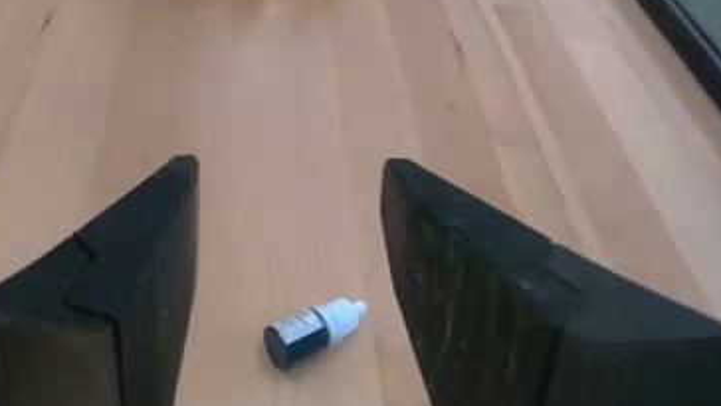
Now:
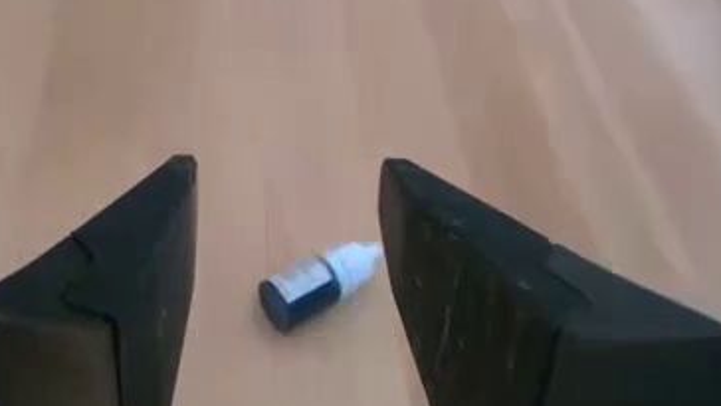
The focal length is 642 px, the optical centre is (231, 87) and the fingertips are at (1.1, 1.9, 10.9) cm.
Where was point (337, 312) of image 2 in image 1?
[326, 356]
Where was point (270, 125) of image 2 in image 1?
[276, 200]
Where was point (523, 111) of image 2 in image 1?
[494, 195]
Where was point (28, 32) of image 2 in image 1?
[85, 122]
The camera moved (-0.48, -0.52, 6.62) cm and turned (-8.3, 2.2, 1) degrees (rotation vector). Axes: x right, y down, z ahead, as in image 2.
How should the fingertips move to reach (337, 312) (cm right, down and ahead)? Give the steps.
Same point in image 1: (326, 356)
Lens distortion: small
With the camera's turn undone = (326, 356) rotated by (8.3, -2.2, -1) degrees = (301, 250)
Disparity in y = 250 - 312 = -62 px
Pixels from centre = 250 - 87 = 163 px
Depth = (focal length * move down - pixels from centre * move ahead) / disparity = (642 * (-0.52) - 163 * 6.62) / (-62) = (-333.84 - 1079.06) / (-62) = -1412.9 / (-62) = 22.8 cm
Right of the camera = (x - centre x) * depth / focal length = (337 - 231) * 22.8 / 642 = 3.8 cm
Down from the camera = (y - centre y) * depth / focal length = (312 - 87) * 22.8 / 642 = 8.0 cm
From the fingertips = (right, down, depth) - fingertips = (3.8, 8.0, 22.8) - (1.1, 1.9, 10.9) = (2.7, 6.1, 11.9) cm
Between the fingers? no
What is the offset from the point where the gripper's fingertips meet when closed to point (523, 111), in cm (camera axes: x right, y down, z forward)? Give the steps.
Same point in image 1: (494, 195)
Lens distortion: small
With the camera's turn undone = (494, 195) rotated by (8.3, -2.2, -1) degrees = (463, 96)
Disparity in x = 463 - 523 = -60 px
Pixels from centre = 463 - 231 = 232 px
Depth = (focal length * move right - pixels from centre * move ahead) / disparity = (642 * (-0.48) - 232 * 6.62) / (-60) = (-308.16 - 1535.84) / (-60) = -1844 / (-60) = 30.7 cm
Right of the camera = (x - centre x) * depth / focal length = (523 - 231) * 30.7 / 642 = 14.0 cm
Down from the camera = (y - centre y) * depth / focal length = (111 - 87) * 30.7 / 642 = 1.1 cm
From the fingertips = (right, down, depth) - fingertips = (14.0, 1.1, 30.7) - (1.1, 1.9, 10.9) = (12.9, -0.8, 19.8) cm
Between the fingers? no
